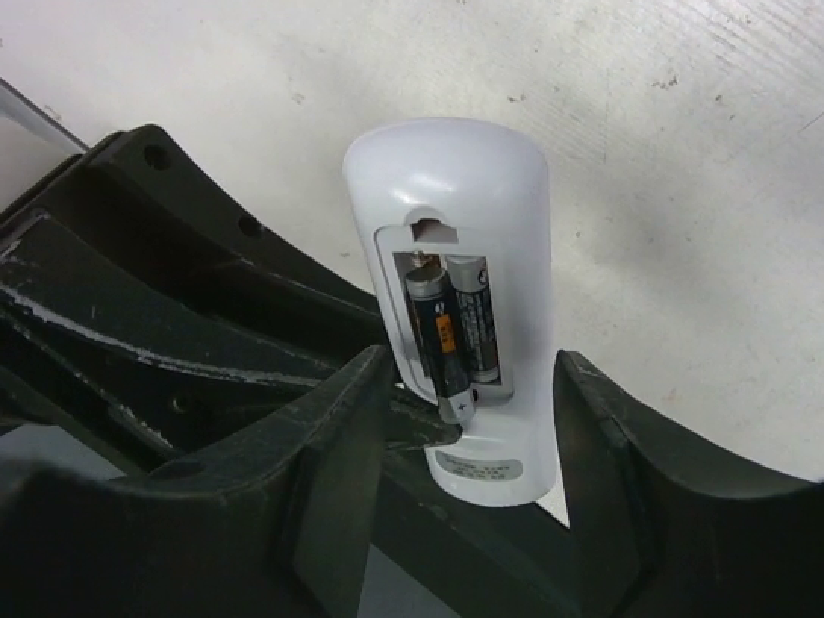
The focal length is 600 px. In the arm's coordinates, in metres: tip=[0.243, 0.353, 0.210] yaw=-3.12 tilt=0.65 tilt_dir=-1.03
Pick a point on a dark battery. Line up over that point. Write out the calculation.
Dark battery: pixel (465, 270)
Going straight down, the gripper lands at: (471, 357)
Offset right in the picture ≈ 0.003 m
Offset up in the picture ≈ 0.026 m
Picture right, in the arm's axes = (cos(yaw), sin(yaw)) = (cos(-3.12), sin(-3.12)) = (-1.000, -0.022)
Picture up, in the arm's axes = (-sin(yaw), cos(yaw)) = (0.022, -1.000)
Move = offset right × picture right + offset up × picture up = 0.003 × (-1.000, -0.022) + 0.026 × (0.022, -1.000) = (-0.002, -0.026) m
Target = tip + move = (0.243, 0.353) + (-0.002, -0.026) = (0.241, 0.327) m
Distance to move = √((-0.002)² + (-0.026)²) = 0.026 m
Lined up to begin with (within 0.02 m)? 0.026 ≥ 0.02, so no
